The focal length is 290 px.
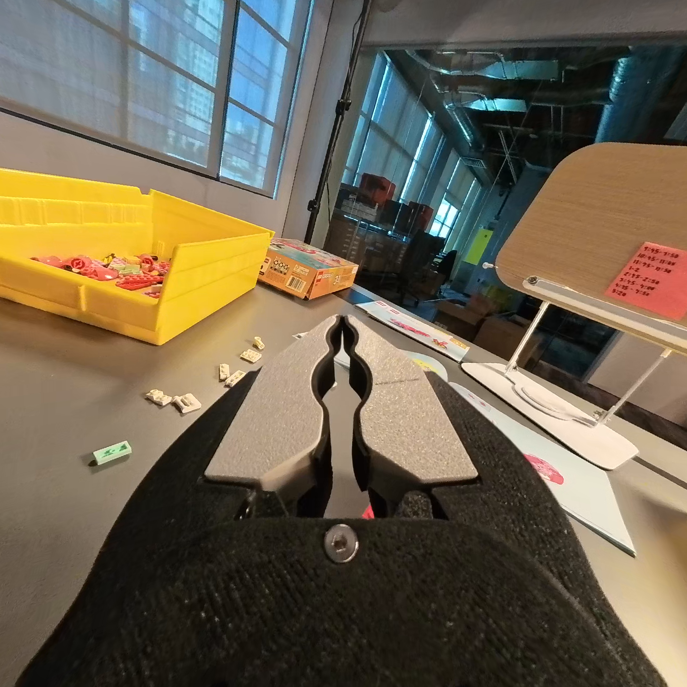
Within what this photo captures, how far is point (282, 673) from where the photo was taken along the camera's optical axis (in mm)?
38

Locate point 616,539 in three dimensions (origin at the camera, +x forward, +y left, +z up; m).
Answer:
(0.236, -0.224, -0.161)

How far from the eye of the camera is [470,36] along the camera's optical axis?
2.370 metres

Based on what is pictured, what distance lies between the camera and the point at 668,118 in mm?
2978

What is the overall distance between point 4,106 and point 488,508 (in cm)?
307.2

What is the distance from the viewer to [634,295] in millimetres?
366

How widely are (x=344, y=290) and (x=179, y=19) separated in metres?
3.031

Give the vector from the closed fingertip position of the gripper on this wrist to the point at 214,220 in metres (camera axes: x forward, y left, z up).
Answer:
(0.327, 0.215, 0.191)

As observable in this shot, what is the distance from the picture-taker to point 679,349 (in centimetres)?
33.0

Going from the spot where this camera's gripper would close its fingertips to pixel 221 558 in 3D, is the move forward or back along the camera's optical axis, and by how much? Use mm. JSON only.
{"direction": "back", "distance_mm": 105}

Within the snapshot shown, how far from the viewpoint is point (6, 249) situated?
0.956ft

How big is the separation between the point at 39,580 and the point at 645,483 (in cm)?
52.8

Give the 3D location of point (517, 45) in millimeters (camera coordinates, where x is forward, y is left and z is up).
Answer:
(2243, -1355, 2321)

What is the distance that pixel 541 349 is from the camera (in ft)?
9.650

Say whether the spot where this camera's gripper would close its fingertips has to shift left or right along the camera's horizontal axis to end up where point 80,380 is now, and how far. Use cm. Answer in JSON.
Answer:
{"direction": "left", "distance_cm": 19.3}

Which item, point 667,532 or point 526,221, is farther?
point 526,221

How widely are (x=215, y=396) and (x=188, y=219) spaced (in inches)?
14.91

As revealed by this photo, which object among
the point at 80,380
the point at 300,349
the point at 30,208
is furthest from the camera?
the point at 30,208

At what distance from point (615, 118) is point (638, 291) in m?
4.806

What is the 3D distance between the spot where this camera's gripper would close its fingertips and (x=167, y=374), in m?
0.183

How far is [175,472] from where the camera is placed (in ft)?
0.217

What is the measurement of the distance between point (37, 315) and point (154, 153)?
2958mm

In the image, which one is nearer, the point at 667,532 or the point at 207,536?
the point at 207,536

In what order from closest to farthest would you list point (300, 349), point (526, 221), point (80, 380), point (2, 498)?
point (300, 349) < point (2, 498) < point (80, 380) < point (526, 221)

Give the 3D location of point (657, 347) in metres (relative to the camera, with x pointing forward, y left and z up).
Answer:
(2.937, -3.199, -0.038)

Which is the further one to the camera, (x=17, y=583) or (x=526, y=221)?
(x=526, y=221)

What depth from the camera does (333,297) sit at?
2.039 feet
